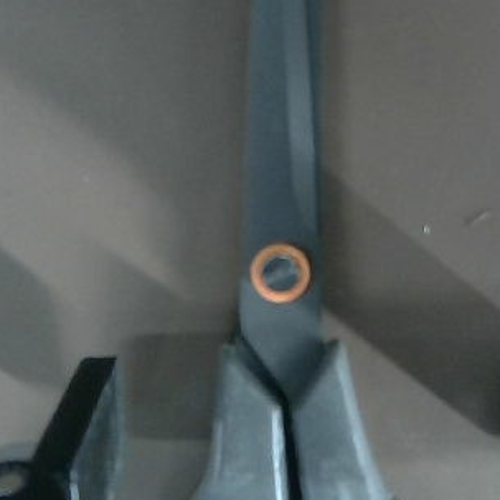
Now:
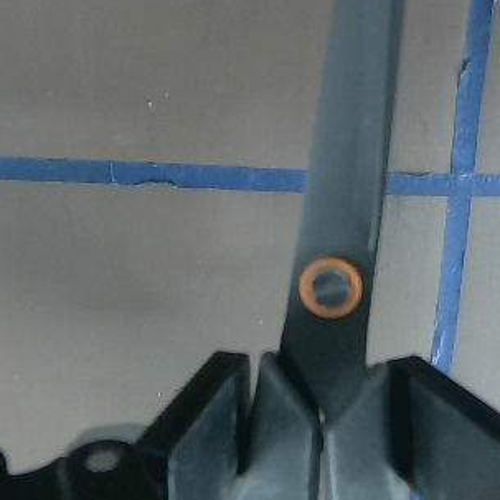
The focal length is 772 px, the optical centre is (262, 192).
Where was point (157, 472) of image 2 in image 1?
on the gripper
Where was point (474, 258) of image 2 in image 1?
out of view
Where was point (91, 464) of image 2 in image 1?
on the gripper
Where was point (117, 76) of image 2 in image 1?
out of view
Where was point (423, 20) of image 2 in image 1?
out of view
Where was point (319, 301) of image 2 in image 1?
moved
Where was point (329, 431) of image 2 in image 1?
moved
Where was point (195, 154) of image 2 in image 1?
out of view
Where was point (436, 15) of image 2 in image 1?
out of view
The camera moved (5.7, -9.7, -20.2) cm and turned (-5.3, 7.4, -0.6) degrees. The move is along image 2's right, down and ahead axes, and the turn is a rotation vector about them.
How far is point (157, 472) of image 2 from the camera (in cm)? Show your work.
In image 1: it moves with the camera, so can't triangulate
Depth by eye ≈ 10.7 cm
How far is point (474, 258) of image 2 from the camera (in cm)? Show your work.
In image 1: out of view, so can't triangulate
Depth by eye ≈ 33.7 cm
